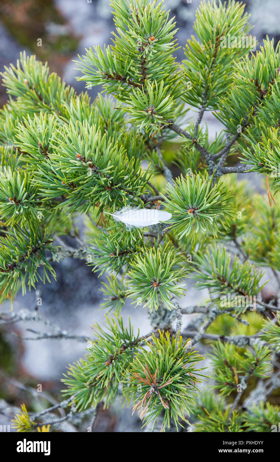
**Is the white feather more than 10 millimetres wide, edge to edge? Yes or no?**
Yes.

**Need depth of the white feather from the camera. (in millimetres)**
Roughly 403 millimetres from the viewpoint.

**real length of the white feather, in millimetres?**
Approximately 78 millimetres.

